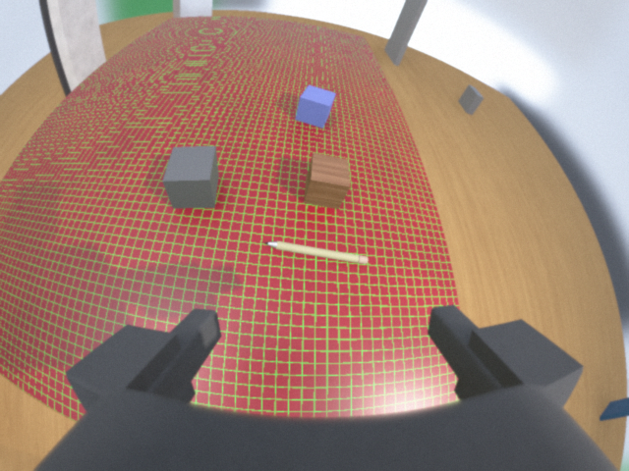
Estimate the depth separation of the pen @ <318, 252> relative to pixel <236, 311>. In inches, please. Reply in plain English. The difference in camera distance, the pen @ <318, 252> minus pixel <236, 311>, is 1.3in.
For this image, determine the depth of the cube @ <326, 181>. In inches, please. Reply in plain English. From the lens, the cube @ <326, 181> is about 8.8in away.
Distance of pixel <122, 191> from the lens in inches? Reply in plain English. Pixel <122, 191> lies at roughly 8.4in from the camera.
What is the direct line distance between pixel <442, 300> and the cube @ <326, 181> in inches? Reply in plain English. The vector from pixel <442, 300> to the cube @ <326, 181> has a length of 6.5in.
